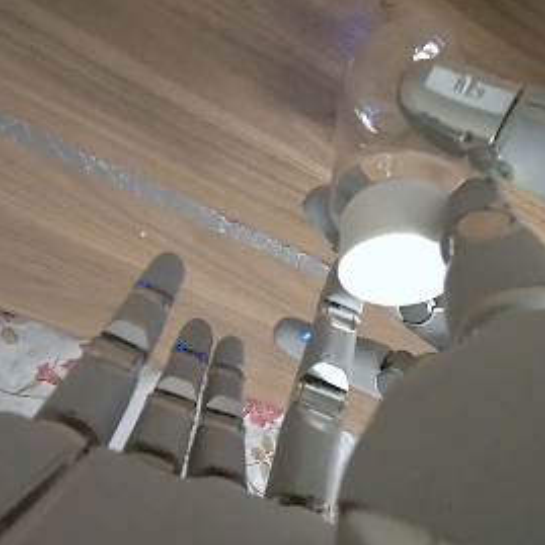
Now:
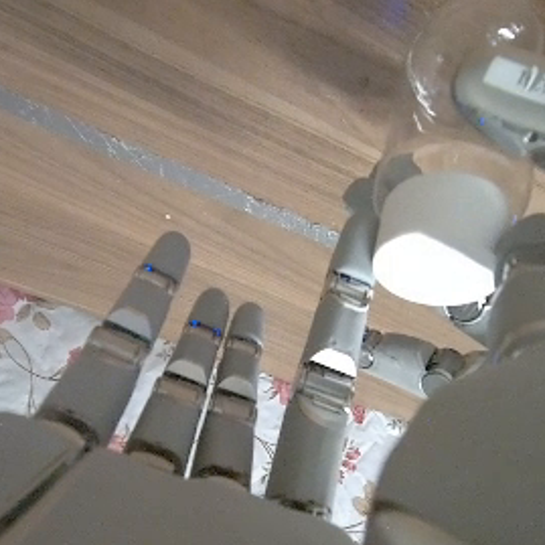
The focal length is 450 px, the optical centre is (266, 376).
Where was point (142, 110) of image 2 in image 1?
[121, 131]
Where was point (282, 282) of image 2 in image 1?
[253, 301]
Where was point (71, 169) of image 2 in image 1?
[48, 184]
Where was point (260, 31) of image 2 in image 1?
[235, 63]
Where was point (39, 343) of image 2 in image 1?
[6, 358]
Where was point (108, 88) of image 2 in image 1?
[88, 108]
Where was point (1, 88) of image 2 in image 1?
out of view
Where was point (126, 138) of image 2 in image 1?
[104, 157]
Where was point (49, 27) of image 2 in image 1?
[33, 48]
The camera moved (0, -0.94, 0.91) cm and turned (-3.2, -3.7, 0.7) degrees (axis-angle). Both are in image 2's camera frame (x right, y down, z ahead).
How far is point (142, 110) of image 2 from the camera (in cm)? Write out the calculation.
In image 1: (121, 131)
Lens distortion: small, but non-square pixels can throw off triangulation
Depth by eye ≈ 27.4 cm
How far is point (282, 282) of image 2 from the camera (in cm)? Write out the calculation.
In image 1: (253, 301)
Lens distortion: small, but non-square pixels can throw off triangulation
Depth by eye ≈ 40.5 cm
